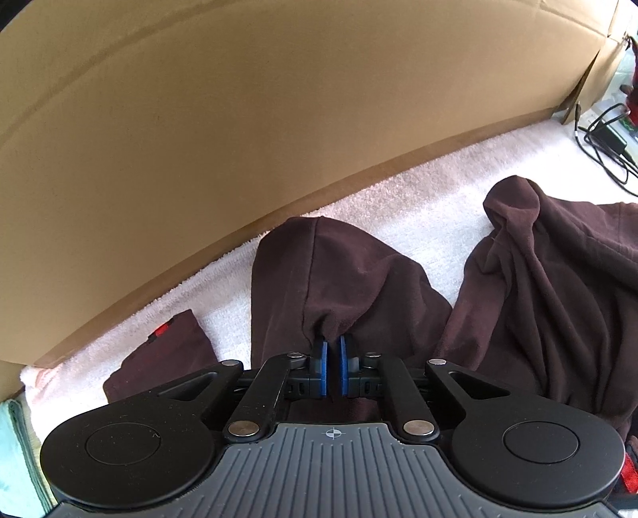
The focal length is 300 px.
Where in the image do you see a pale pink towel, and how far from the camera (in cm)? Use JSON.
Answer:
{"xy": [418, 191], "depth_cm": 23.2}

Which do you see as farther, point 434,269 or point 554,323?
point 434,269

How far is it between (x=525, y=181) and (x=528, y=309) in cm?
9.5

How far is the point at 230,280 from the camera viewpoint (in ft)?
0.665

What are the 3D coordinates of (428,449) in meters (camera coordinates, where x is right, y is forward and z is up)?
(0.022, 0.053, -0.039)

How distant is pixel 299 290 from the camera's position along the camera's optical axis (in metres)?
0.162

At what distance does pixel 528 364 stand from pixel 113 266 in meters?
0.252

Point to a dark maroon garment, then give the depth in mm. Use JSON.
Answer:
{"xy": [550, 286], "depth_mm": 146}

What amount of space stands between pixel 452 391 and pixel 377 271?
0.337ft

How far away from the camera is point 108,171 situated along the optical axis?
0.086 m

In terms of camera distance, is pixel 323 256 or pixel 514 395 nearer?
pixel 514 395

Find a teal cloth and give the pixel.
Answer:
(16, 446)

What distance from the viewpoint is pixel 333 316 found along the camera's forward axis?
0.502 feet

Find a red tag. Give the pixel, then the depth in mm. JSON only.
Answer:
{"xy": [161, 329], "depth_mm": 181}

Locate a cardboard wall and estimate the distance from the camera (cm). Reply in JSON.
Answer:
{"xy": [239, 119], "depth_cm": 10.7}

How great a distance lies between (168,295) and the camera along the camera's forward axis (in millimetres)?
199

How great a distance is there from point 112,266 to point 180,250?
45 mm

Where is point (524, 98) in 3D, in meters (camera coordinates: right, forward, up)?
(0.199, 0.209, 0.172)

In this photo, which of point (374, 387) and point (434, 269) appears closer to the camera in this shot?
point (374, 387)

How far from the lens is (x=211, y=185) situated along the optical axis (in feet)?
0.444

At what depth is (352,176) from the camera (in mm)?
206

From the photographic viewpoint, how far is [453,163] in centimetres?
24.4
